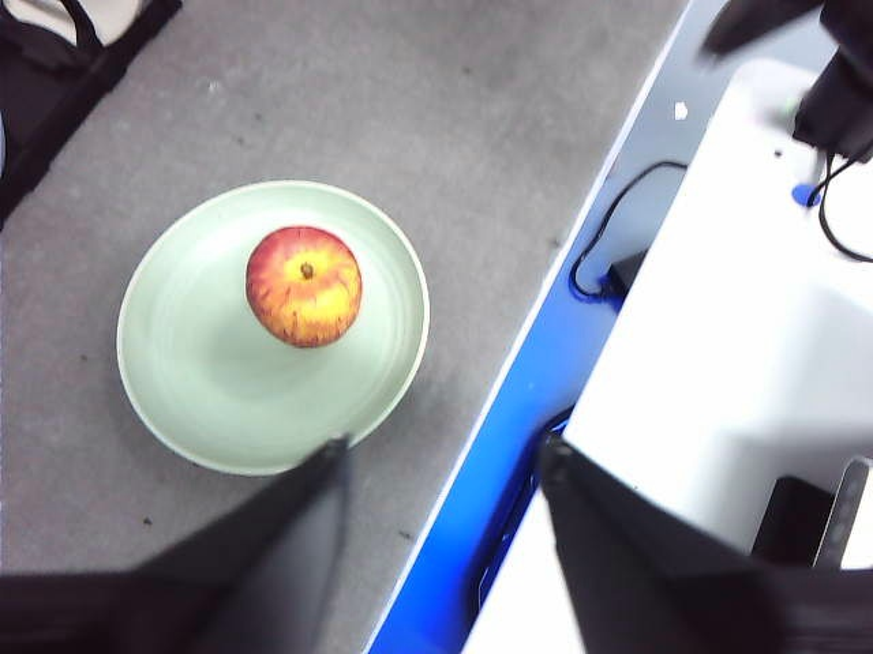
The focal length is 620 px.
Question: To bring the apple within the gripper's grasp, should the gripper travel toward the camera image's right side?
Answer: no

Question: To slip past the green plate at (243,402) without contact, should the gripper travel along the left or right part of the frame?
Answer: right

